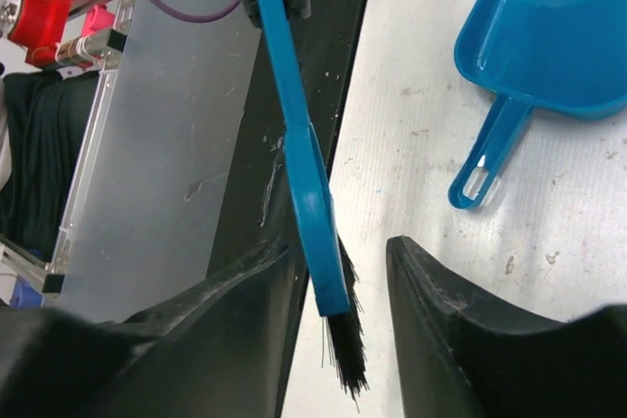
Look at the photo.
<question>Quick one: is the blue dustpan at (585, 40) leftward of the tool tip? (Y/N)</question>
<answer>N</answer>
